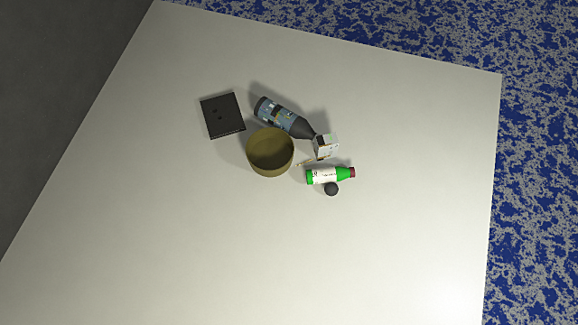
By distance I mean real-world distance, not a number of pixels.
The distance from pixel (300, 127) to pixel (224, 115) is 24.7 cm.
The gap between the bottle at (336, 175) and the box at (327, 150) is 3.4 cm.
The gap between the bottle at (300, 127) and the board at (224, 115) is 3.7 cm.
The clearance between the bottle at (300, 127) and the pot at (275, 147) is 1.1 cm.
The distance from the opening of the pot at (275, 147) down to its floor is 5.3 cm.
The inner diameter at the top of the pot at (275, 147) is 13.4 cm.
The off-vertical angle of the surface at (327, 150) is 1 degree.
